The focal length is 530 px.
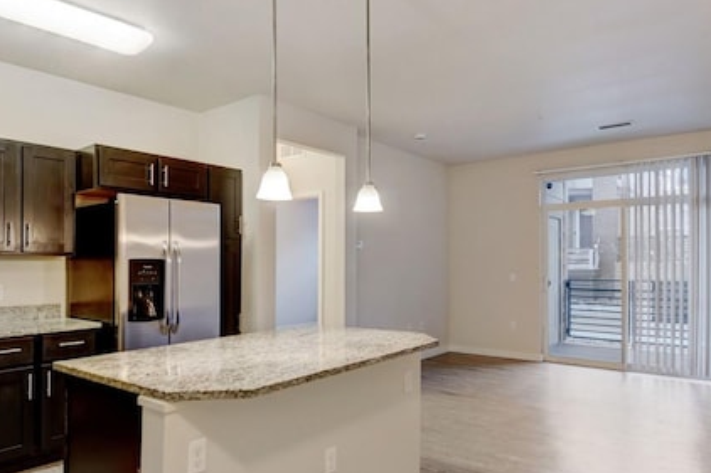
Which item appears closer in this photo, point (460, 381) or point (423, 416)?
point (423, 416)

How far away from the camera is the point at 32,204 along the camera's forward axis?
3.57 metres

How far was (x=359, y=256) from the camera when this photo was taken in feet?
20.2

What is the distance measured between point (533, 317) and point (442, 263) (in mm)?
1445

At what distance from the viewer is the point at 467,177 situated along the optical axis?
7.98 meters

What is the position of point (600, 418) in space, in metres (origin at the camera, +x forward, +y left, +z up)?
(4.62, -2.09, -1.57)

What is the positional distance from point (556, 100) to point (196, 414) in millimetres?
4433

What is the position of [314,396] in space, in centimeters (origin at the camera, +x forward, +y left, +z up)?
(227, 18, -70)

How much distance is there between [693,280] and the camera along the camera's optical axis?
6210 mm

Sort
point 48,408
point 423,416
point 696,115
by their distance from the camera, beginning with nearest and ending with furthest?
1. point 48,408
2. point 423,416
3. point 696,115

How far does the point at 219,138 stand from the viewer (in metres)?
4.96

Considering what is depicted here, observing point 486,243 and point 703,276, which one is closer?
point 703,276

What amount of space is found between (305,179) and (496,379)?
317cm

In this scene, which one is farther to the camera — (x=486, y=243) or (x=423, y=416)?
(x=486, y=243)

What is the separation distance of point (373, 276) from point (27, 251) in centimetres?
378

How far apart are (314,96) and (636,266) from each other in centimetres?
440

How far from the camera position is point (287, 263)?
7.83m

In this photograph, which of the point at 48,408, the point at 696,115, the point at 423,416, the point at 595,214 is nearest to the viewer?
the point at 48,408

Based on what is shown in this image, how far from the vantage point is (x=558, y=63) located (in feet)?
13.7

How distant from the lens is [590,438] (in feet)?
13.4

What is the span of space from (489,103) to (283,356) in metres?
3.66

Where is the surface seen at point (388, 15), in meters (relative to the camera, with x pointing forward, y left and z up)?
(3.35, -0.19, 1.32)

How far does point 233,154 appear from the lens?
480 centimetres
